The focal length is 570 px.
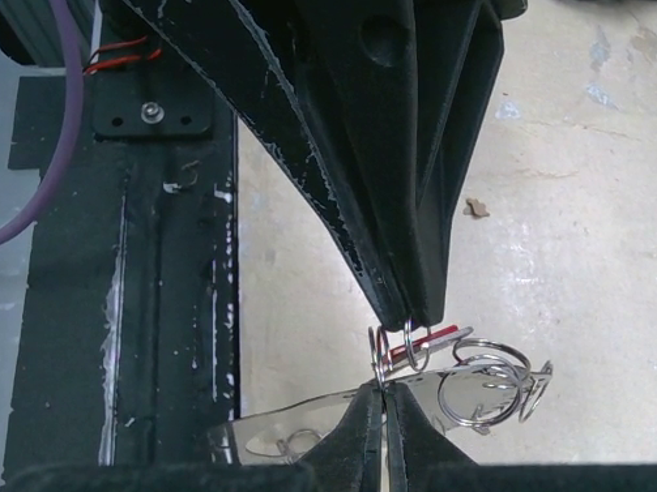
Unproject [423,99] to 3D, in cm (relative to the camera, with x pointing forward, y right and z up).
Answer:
(12.8, 2.2, 3.3)

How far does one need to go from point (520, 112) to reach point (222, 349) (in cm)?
24.7

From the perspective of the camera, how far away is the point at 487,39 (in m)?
0.143

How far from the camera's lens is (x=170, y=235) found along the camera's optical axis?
0.341 m

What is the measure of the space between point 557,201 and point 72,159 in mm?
298

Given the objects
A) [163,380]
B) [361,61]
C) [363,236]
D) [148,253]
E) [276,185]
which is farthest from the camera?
[276,185]

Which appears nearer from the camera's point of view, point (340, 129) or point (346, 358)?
point (340, 129)

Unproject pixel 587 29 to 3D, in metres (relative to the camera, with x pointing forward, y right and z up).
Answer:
(0.408, 0.192, 0.161)

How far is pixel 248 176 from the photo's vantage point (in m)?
0.359

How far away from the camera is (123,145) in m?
0.361

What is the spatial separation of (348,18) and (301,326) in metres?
0.244

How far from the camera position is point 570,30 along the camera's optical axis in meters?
0.407

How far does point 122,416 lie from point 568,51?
14.77 inches

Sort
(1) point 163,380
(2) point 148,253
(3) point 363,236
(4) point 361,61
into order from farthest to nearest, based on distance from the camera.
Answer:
(2) point 148,253 > (1) point 163,380 > (3) point 363,236 > (4) point 361,61

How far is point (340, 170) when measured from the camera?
0.390 ft

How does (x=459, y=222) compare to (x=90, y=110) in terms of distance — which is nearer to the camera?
(x=459, y=222)

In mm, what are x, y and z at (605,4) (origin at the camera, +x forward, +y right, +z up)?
(417, 211, 184)

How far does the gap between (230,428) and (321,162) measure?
220mm

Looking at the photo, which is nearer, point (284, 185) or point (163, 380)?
point (163, 380)

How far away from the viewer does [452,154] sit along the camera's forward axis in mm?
147

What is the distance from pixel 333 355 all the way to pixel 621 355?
0.169m

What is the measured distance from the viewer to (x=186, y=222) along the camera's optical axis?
344 millimetres

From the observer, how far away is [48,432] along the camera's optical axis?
0.295 m
